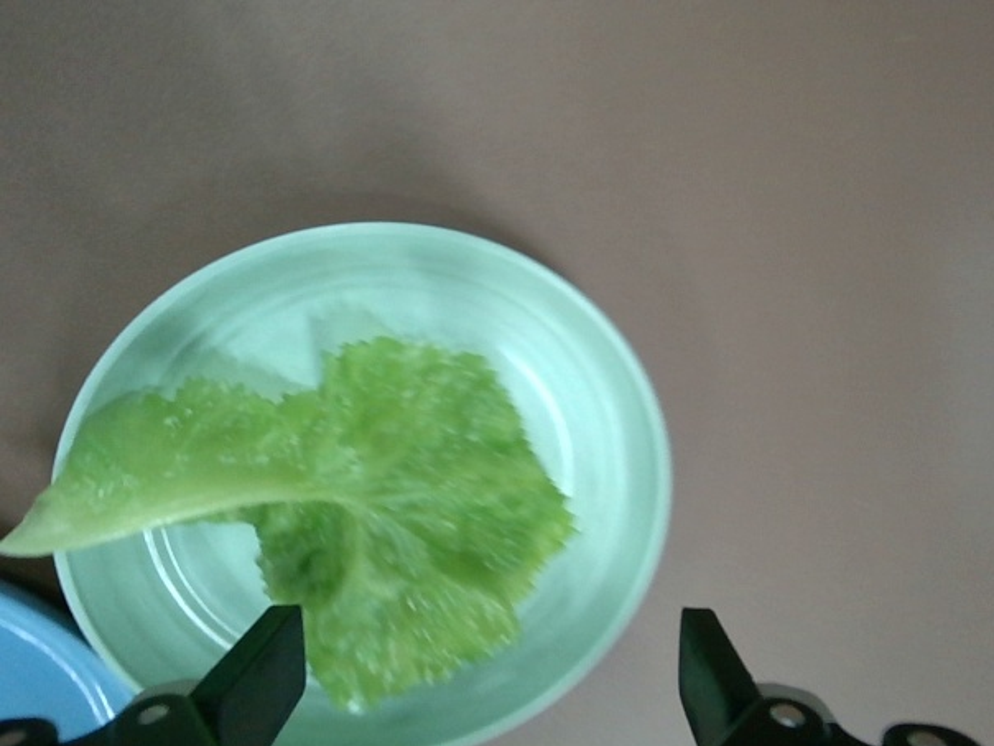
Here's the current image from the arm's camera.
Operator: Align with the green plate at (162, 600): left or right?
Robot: left
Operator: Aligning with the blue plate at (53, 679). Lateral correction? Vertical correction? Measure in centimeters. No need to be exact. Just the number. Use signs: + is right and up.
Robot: (-15, -4)
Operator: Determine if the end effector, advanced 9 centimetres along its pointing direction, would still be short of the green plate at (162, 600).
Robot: No
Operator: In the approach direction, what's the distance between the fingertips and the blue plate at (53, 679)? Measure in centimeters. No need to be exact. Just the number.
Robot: 5
